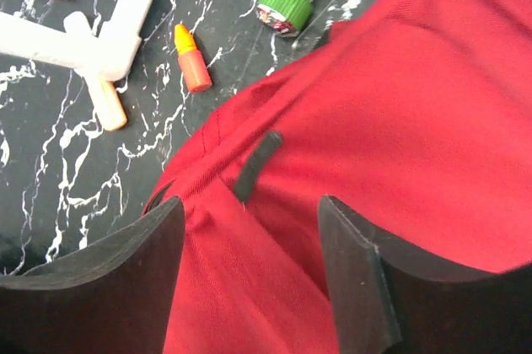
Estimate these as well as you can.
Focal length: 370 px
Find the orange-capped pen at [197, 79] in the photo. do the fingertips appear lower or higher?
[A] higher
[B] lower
B
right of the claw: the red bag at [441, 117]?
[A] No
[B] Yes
B
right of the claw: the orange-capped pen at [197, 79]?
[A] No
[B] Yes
A
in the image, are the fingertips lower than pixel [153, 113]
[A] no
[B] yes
B
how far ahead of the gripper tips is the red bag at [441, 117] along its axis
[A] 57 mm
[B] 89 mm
A
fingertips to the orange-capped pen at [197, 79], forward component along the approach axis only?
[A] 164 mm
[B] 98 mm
A
